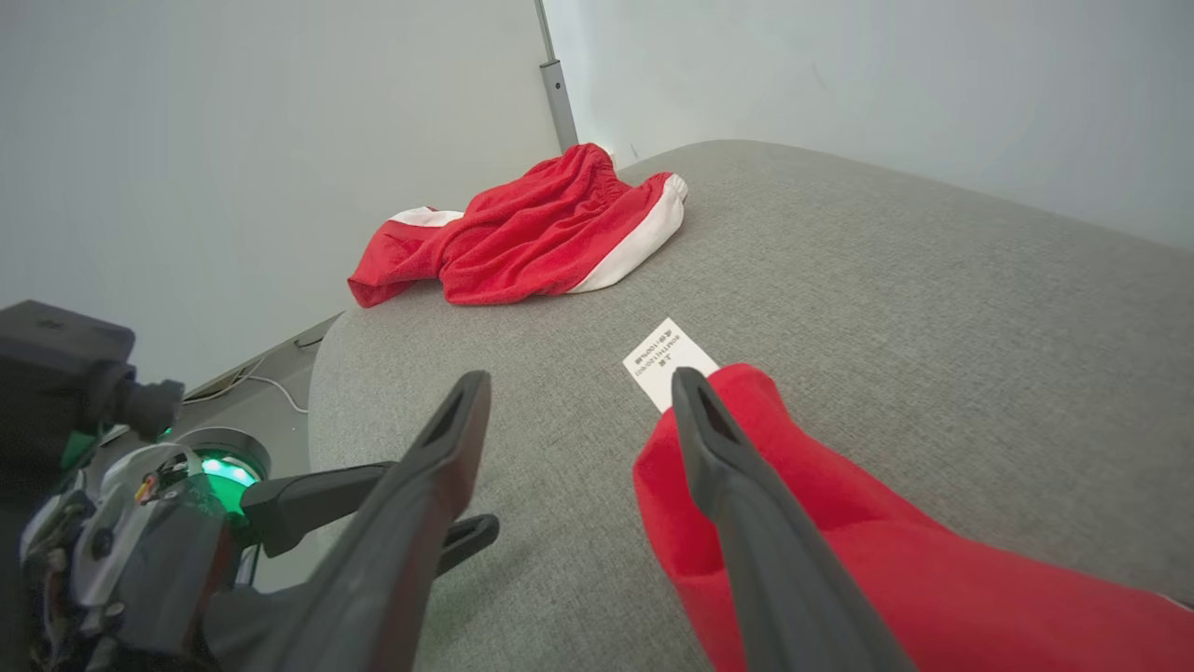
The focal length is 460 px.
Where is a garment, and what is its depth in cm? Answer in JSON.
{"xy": [562, 230], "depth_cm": 31.8}
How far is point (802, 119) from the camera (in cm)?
55.8
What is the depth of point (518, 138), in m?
0.973
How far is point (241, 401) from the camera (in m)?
1.078
